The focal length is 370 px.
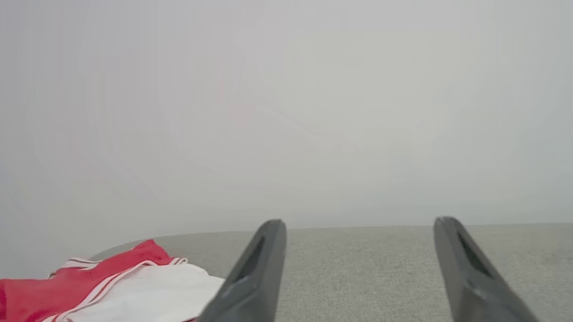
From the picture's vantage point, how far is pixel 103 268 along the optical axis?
0.420 metres

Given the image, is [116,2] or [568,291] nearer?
[568,291]

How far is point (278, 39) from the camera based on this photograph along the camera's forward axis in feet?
1.852

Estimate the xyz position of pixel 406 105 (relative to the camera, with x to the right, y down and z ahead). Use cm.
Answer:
(19.3, -9.1, 58.4)

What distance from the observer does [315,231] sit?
498mm

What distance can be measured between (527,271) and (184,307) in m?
0.336

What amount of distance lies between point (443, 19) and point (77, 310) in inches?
22.13

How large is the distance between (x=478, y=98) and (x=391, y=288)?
38.0cm

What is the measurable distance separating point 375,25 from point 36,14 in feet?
1.528

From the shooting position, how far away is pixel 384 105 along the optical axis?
1.928 feet

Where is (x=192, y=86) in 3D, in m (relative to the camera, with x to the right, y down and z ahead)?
(-0.139, -0.111, 0.603)

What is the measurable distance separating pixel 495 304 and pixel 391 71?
54.6 centimetres

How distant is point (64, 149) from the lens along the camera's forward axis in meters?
0.654

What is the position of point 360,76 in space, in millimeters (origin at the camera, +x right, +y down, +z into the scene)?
(114, -132, 574)

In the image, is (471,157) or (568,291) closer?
(568,291)

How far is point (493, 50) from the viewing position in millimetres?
544

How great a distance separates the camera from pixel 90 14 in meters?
0.569

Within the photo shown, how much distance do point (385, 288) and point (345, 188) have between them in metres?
0.294

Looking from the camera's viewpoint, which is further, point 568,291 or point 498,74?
point 498,74

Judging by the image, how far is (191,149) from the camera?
0.638 meters

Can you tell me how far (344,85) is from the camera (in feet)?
1.909
